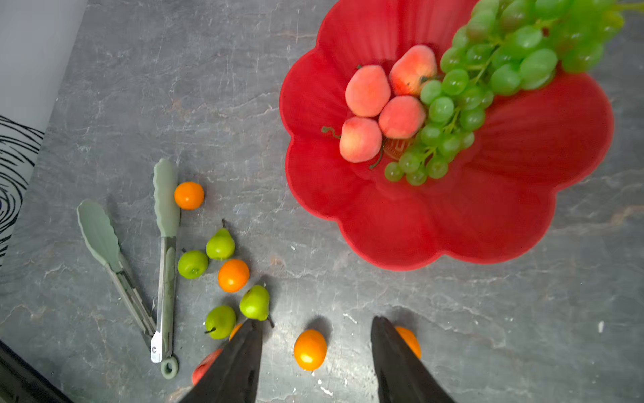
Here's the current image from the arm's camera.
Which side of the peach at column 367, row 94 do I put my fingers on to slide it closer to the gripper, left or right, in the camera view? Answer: right
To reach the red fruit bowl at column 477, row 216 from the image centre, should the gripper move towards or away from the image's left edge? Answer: away from
